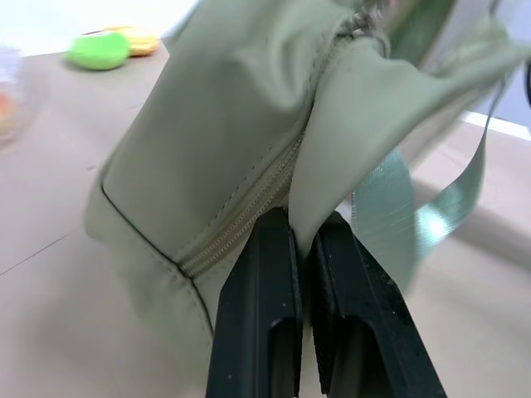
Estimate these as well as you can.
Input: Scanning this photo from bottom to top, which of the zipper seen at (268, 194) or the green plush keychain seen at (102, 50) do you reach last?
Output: the green plush keychain
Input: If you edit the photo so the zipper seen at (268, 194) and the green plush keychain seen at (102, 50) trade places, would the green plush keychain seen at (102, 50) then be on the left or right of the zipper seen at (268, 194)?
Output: right
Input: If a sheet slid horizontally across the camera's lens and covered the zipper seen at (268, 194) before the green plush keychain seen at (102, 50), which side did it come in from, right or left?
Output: right
